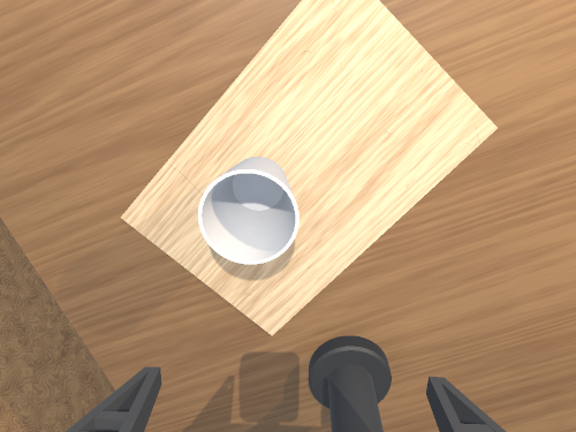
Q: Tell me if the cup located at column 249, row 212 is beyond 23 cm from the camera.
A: yes
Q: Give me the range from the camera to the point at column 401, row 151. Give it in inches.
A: 17.3 in
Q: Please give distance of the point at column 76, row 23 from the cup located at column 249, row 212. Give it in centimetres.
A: 22.2 cm
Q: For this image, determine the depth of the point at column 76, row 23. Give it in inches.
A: 16.2 in
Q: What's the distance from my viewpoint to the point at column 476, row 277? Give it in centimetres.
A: 48.5 cm
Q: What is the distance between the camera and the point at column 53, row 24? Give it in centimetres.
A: 41.3 cm
